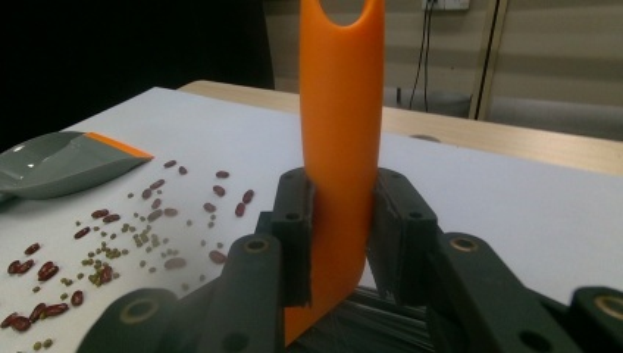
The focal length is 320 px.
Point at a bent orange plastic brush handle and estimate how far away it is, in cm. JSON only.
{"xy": [340, 69], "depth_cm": 8.0}
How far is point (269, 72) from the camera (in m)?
1.417
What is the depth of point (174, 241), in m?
0.287
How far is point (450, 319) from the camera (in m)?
0.064
